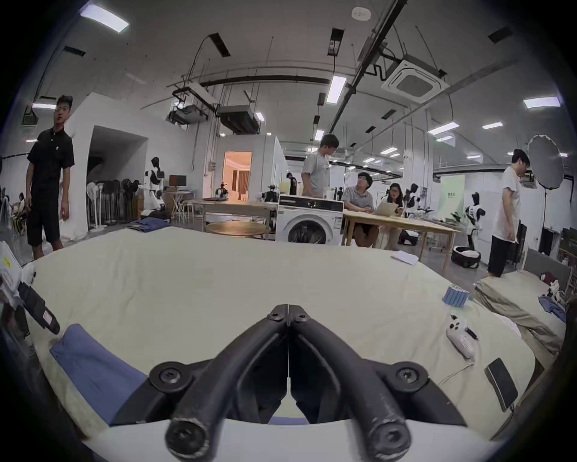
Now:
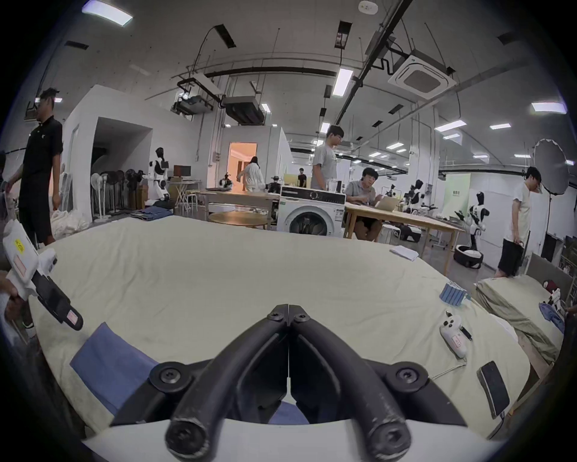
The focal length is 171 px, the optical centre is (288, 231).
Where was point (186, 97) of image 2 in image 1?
[181, 106]
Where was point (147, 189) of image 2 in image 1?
[142, 199]
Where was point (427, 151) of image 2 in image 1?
[421, 154]
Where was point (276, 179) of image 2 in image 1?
[272, 187]
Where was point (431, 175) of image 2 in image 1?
[426, 178]
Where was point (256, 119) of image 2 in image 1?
[251, 128]
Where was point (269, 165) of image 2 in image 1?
[264, 174]
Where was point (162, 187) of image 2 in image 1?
[158, 197]
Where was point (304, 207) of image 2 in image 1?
[303, 215]
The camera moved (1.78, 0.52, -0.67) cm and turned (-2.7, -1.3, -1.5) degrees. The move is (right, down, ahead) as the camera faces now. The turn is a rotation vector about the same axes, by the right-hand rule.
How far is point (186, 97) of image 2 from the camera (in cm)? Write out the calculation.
In image 1: (181, 106)
Lens distortion: too large to triangulate
Depth by eye ~ 364.7 cm
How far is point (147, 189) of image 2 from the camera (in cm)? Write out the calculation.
In image 1: (142, 199)
Lens distortion: too large to triangulate
Depth by eye ~ 364.4 cm
